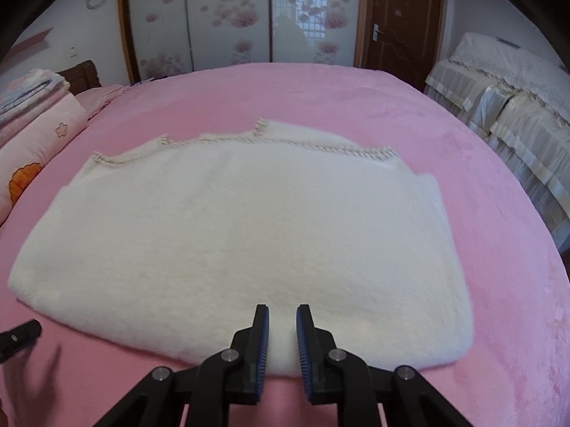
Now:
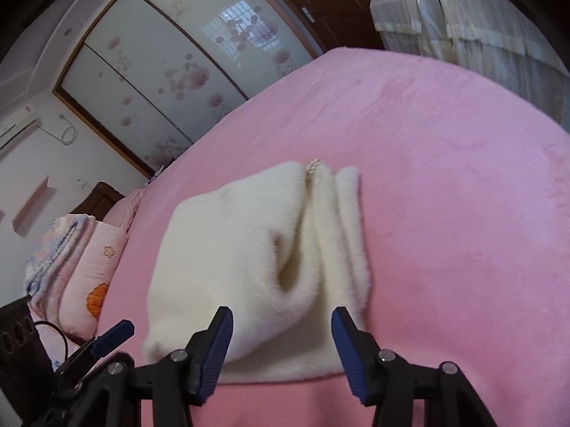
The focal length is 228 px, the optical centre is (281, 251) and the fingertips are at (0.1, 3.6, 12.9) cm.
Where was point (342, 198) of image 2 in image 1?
[437, 202]
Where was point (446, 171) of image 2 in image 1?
[499, 229]
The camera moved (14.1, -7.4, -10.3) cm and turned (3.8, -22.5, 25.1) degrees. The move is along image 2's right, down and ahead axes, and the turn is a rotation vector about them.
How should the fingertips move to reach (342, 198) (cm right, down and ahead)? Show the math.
Match in image 1: (437, 202)
Lens distortion: too large to triangulate
Depth ~ 24.7 cm
Right of the camera ~ 6.9 cm
Down from the camera ~ -6.0 cm
From the fingertips = (right, down, depth) - fingertips = (6.9, -6.0, 24.7) - (0.1, 3.6, 12.9) = (6.8, -9.6, 11.8) cm
Between the fingers? no
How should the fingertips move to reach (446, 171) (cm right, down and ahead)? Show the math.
Match in image 1: (499, 229)
Lens distortion: too large to triangulate
Depth ~ 18.8 cm
Right of the camera ~ 17.9 cm
Down from the camera ~ -8.7 cm
From the fingertips = (right, down, depth) - fingertips = (17.9, -8.7, 18.8) - (0.1, 3.6, 12.9) = (17.8, -12.3, 5.9) cm
Between the fingers? no
